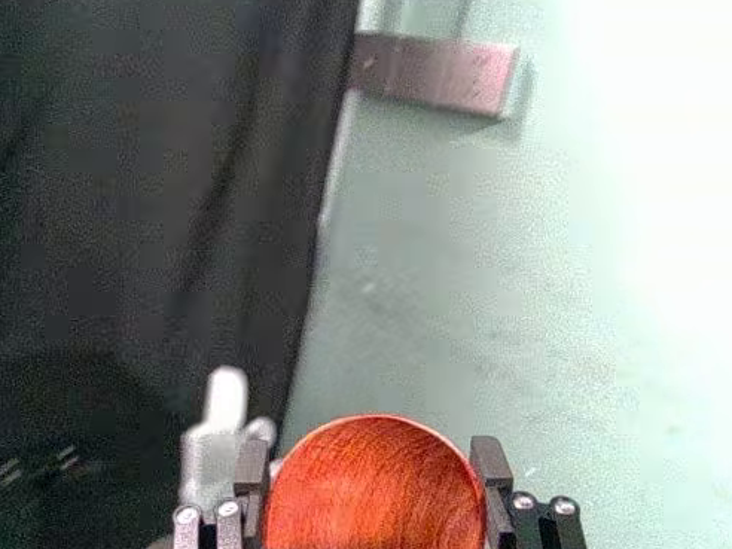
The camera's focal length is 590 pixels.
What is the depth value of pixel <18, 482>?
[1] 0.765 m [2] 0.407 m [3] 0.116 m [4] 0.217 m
[2]
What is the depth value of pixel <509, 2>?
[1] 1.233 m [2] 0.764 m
[2]
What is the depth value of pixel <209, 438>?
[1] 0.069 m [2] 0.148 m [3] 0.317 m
[3]
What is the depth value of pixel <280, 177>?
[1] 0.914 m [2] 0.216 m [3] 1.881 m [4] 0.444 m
[1]
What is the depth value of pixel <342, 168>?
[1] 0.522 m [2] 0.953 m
[2]
